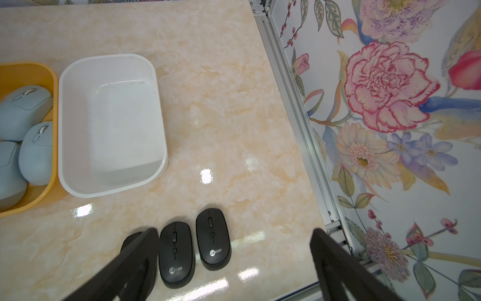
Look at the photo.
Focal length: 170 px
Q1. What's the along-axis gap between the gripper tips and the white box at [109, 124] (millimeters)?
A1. around 269 millimeters

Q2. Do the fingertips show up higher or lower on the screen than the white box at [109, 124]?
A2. lower

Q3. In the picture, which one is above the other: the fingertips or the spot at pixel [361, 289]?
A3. the fingertips

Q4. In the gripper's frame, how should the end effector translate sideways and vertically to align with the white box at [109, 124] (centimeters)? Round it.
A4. left by 27 centimeters / down by 4 centimeters

